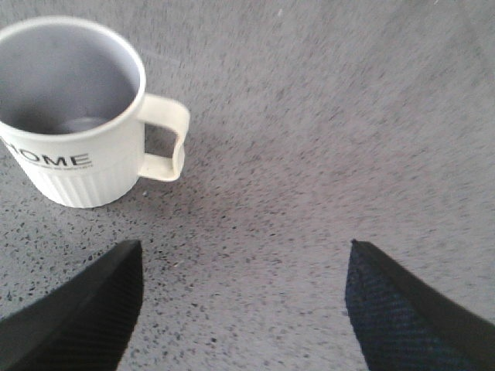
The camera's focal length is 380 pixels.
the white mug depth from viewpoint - 28.2 cm.
